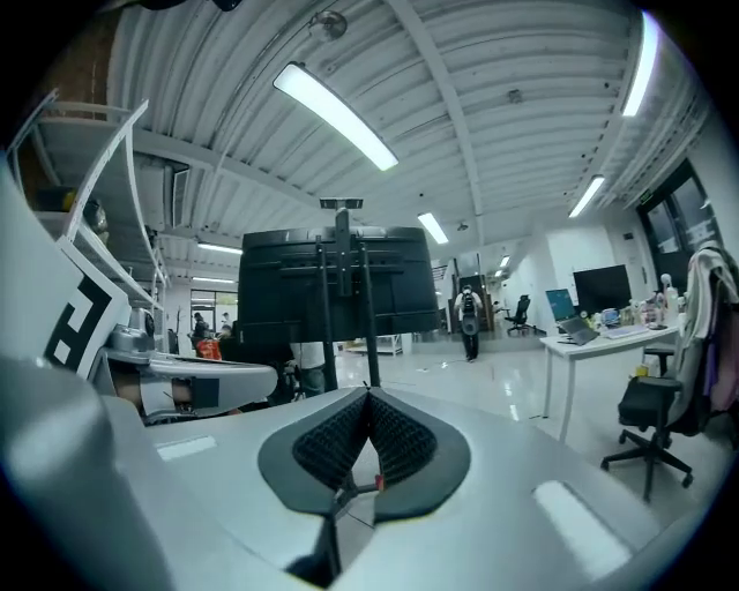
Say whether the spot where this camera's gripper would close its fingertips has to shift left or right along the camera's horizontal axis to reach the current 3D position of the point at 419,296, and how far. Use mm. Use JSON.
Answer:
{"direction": "right", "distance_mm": 304}

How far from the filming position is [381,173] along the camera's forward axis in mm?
1927

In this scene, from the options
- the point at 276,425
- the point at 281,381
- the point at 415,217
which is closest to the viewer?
the point at 276,425

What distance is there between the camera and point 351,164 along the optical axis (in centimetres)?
175.7

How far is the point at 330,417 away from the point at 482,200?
3.25 metres

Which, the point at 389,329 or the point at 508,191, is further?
the point at 508,191

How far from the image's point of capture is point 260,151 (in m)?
1.35

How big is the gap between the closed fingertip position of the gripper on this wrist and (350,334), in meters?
0.79

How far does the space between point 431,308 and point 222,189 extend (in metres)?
2.88

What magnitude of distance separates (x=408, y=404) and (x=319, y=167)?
2.39m

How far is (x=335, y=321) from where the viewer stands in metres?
0.89

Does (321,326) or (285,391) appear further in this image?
(285,391)

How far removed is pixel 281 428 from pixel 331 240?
1.04 meters

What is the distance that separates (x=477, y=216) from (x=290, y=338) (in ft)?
10.31

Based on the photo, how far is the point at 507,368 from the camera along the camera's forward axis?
224.9 centimetres

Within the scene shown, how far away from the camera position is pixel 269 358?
1.20 m

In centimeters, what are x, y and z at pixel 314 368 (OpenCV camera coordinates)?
(-41.6, 53.2, 125.3)

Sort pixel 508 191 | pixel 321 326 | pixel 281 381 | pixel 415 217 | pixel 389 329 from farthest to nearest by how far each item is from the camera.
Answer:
pixel 415 217, pixel 508 191, pixel 281 381, pixel 389 329, pixel 321 326

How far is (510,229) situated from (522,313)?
6.966ft

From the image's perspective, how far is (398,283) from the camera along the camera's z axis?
100.8 cm

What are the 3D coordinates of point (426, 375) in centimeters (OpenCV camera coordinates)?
(93.7, 125.8, 267.0)

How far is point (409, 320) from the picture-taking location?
3.147 ft

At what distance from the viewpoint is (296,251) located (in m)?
0.96

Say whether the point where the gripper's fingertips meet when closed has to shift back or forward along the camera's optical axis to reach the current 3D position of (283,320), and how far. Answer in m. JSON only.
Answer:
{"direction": "forward", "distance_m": 0.769}

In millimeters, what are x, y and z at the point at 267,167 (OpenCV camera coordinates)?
(-1180, -1518, 1583)

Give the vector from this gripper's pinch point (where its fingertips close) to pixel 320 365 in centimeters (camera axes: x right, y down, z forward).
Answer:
(-36.2, 44.8, 114.7)
